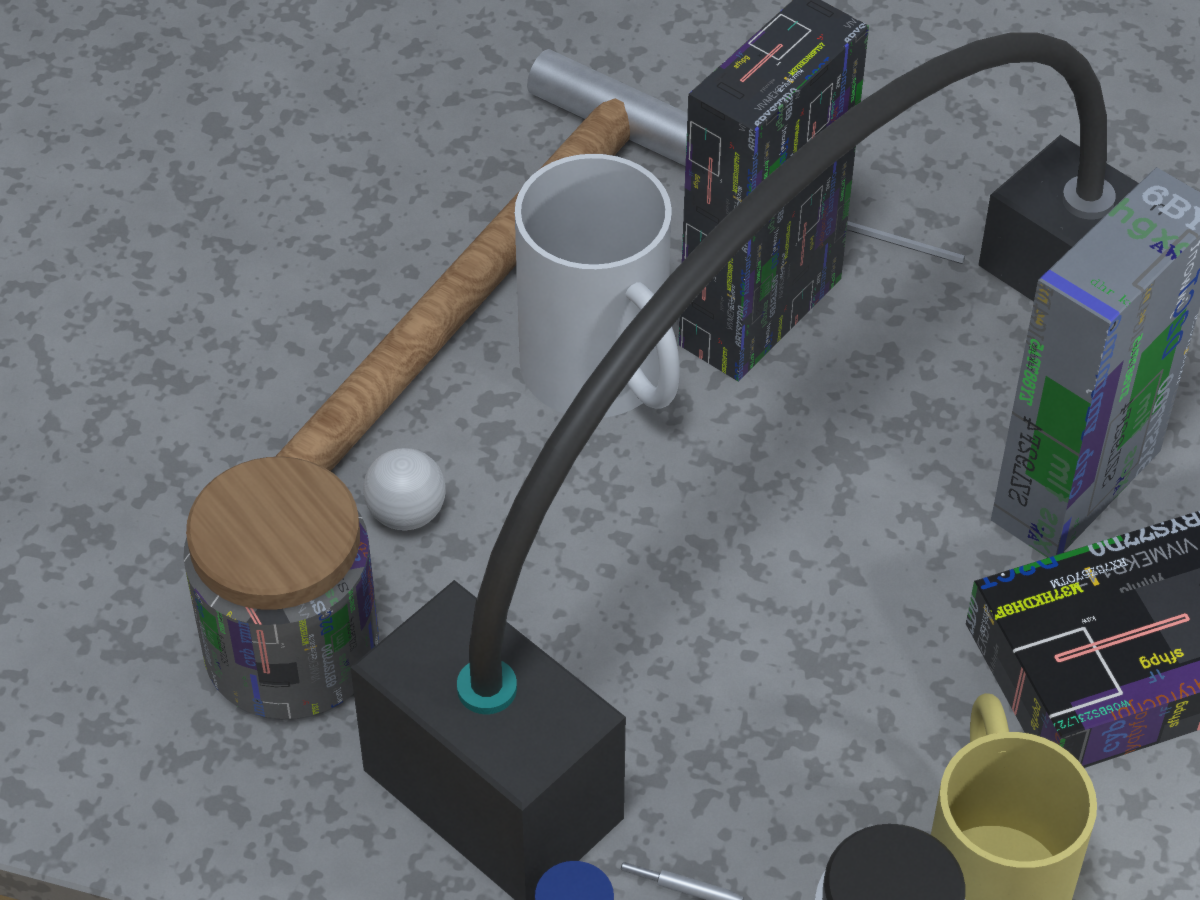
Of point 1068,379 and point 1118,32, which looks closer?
point 1068,379

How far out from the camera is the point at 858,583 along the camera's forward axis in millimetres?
1298

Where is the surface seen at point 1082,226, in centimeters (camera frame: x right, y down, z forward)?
(24.3, -11.3, 136.2)

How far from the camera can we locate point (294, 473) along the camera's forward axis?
1208 millimetres

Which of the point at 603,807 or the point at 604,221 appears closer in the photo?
the point at 603,807

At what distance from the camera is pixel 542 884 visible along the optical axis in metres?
1.116

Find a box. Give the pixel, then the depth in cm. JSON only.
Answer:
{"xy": [741, 150], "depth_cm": 124.7}

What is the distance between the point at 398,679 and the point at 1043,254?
1.410 feet

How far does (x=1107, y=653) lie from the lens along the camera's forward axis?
1.229 metres

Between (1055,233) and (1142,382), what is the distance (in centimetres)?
13.4

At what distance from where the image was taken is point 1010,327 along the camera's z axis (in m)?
1.397

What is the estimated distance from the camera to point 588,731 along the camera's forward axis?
1141 millimetres

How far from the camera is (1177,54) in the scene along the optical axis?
1521 mm

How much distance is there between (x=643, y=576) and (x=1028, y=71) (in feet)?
1.343

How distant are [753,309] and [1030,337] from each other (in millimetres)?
176

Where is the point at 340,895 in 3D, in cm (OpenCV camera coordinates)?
(-11.5, 19.7, 119.4)

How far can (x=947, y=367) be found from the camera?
1.381 metres
